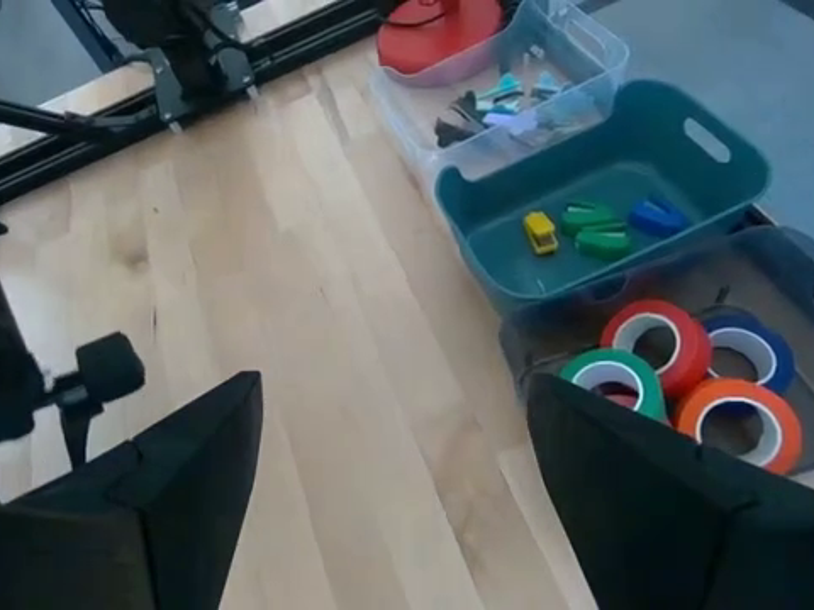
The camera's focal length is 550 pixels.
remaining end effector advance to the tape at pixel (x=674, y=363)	21.5 cm.
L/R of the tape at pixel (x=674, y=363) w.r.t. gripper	Right.
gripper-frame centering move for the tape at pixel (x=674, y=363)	Right: 19.3 cm, down: 10.2 cm.
